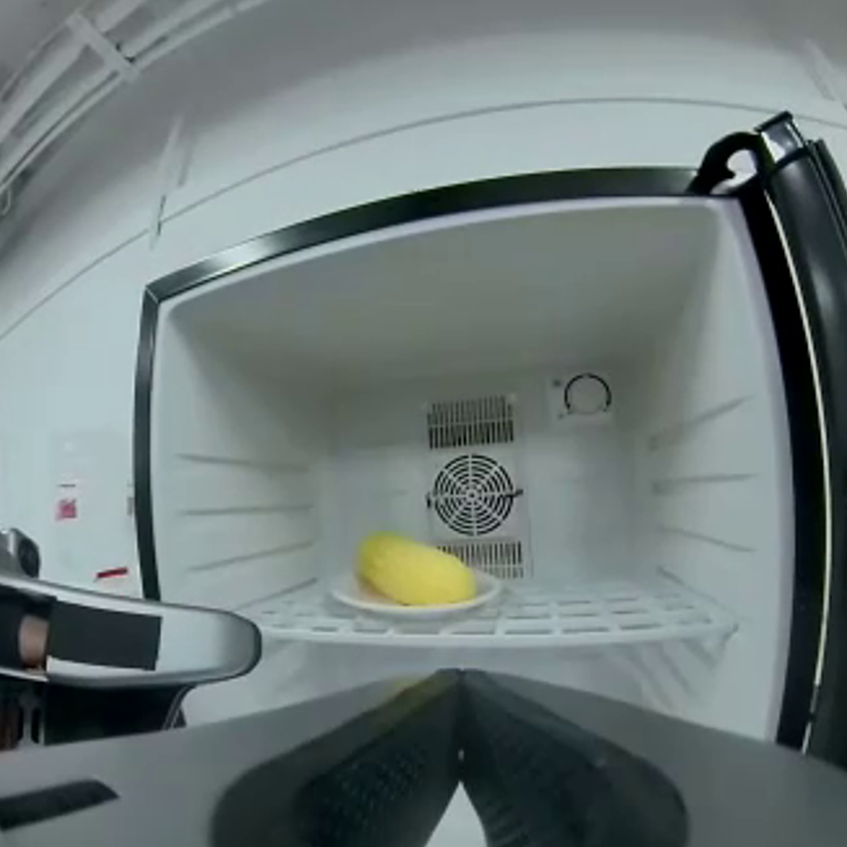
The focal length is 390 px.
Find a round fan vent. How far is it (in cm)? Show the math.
Location: (472, 490)
Opposite edges: (445, 466), (502, 523)
Span in the image = √((502 - 445)² + (523 - 466)²) = 81 px
Physical span ≈ 8.2 cm
Distance from the camera = focal length × physical span / span in the image = 390 × 8.2 / 81 = 39.5 cm
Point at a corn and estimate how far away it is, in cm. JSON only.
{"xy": [410, 573], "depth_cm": 26.7}
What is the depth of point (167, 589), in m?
0.222
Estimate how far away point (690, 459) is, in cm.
26.0
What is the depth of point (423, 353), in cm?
36.0
